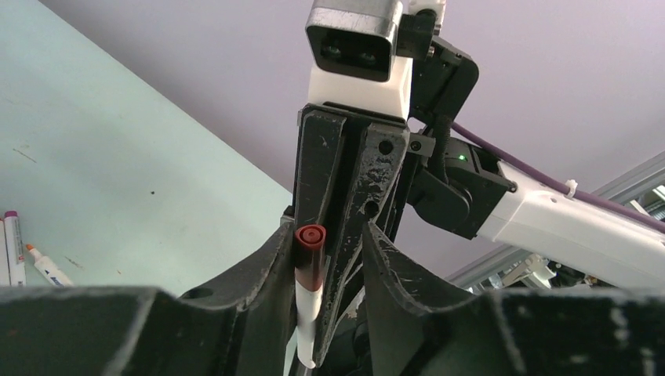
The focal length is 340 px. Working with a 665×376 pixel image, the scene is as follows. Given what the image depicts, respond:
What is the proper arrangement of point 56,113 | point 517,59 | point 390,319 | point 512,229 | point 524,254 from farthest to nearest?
point 524,254
point 517,59
point 56,113
point 512,229
point 390,319

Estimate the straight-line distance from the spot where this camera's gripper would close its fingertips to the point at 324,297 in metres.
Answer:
0.038

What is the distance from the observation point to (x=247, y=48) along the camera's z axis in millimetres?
570

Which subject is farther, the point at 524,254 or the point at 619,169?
the point at 524,254

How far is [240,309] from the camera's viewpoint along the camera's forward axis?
0.063m

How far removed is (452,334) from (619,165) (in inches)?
27.89

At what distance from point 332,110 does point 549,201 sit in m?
0.196

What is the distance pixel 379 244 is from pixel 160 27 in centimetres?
62.5

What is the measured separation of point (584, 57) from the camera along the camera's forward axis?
50.0 centimetres

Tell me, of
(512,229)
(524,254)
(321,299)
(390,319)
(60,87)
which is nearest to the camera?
(390,319)

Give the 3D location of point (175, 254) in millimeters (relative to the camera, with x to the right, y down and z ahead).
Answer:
(-196, 81, 411)

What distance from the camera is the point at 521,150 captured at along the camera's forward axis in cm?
58.2

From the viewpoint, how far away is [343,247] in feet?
0.562

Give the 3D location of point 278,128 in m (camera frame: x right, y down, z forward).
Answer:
(-0.106, -0.114, 0.639)

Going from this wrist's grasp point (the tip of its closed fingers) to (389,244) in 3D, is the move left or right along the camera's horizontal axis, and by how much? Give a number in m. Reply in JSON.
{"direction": "right", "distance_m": 0.021}

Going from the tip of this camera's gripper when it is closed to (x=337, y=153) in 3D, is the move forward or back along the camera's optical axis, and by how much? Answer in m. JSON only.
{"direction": "forward", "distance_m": 0.027}

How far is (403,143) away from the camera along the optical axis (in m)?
0.169

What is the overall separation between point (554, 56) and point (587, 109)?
0.107 meters

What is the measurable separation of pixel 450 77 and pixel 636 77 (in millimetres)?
459

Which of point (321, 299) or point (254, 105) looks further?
point (254, 105)

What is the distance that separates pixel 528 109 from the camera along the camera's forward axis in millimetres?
548

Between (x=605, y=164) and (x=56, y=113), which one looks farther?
(x=605, y=164)

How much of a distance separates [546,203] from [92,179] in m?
0.478

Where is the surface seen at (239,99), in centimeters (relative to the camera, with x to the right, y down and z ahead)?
(-17.5, -16.5, 61.7)

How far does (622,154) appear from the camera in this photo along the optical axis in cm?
56.3

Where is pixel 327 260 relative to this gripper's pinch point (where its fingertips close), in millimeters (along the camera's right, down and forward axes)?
(-1, 19, 26)

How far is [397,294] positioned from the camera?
0.240 feet
